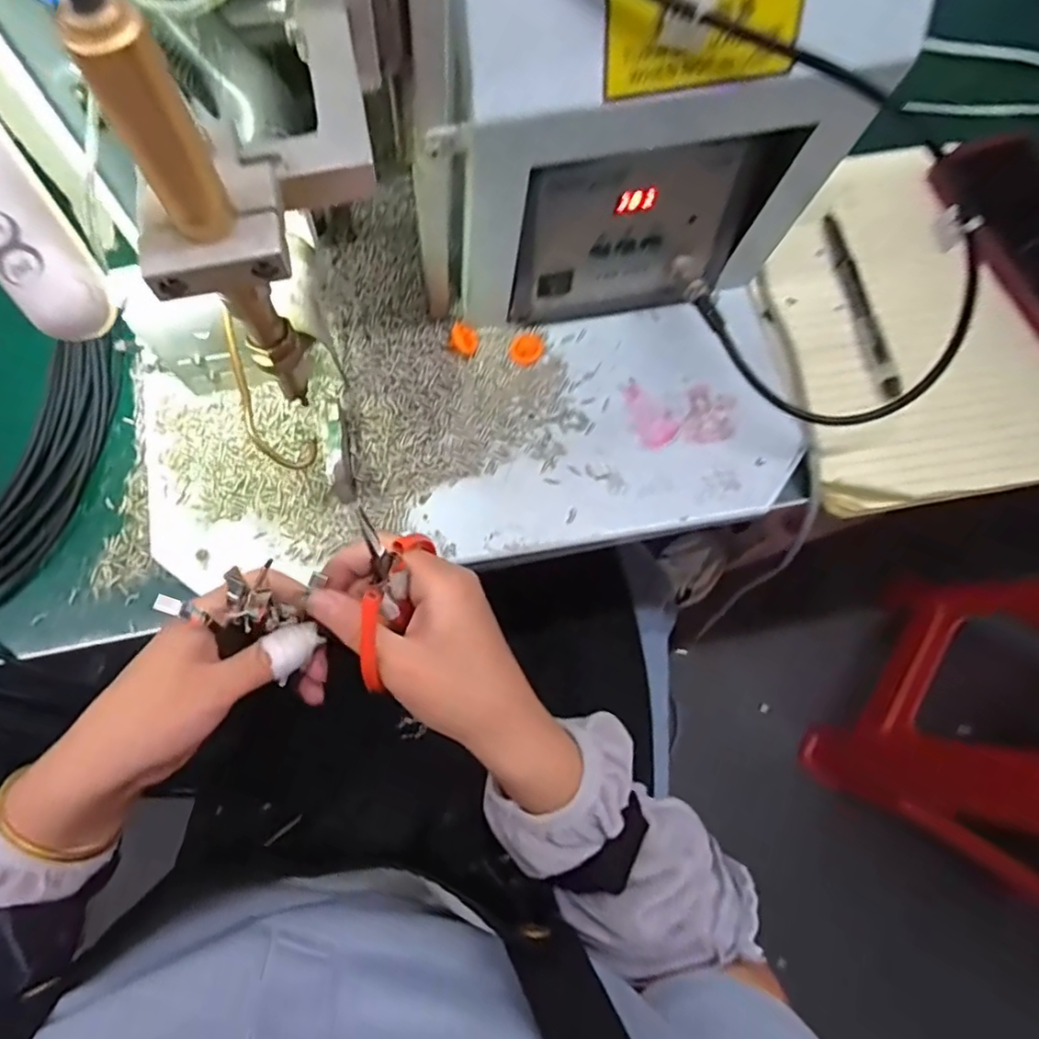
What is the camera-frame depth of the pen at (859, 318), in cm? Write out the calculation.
Edge pixels: (824, 215), (893, 398)
True size across the view ~ 12.6 cm
Apparent size = sqrt((893 - 824)**2 + (398 - 215)**2) = 196 px
Focal length ~ 610 px
Depth = focal length * true size / apparent size = 610 * 12.6 / 196 = 39.2 cm
